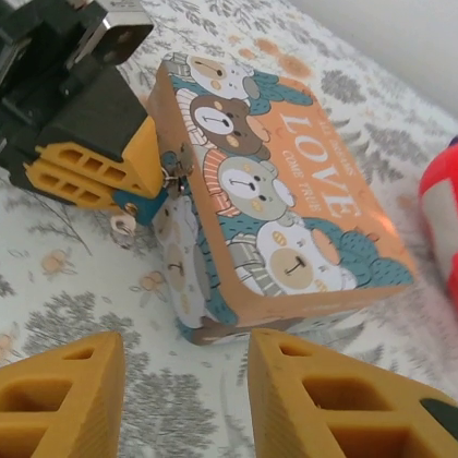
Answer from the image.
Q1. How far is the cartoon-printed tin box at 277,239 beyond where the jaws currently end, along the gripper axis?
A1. 124mm

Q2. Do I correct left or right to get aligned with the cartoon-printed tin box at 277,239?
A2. right

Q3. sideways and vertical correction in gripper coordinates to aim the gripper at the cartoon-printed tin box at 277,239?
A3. 49mm to the right, 49mm down

